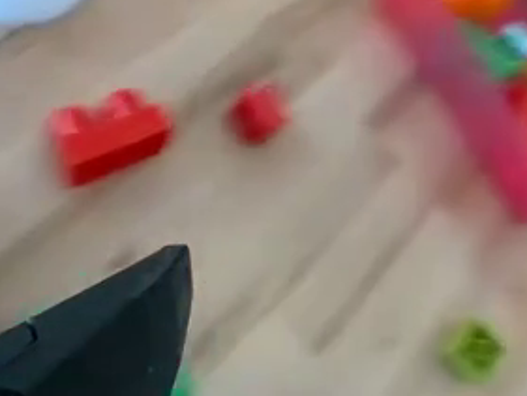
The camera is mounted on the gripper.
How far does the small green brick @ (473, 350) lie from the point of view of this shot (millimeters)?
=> I'd estimate 415 mm.
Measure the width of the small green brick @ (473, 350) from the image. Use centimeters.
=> That'd be about 4.0 cm.
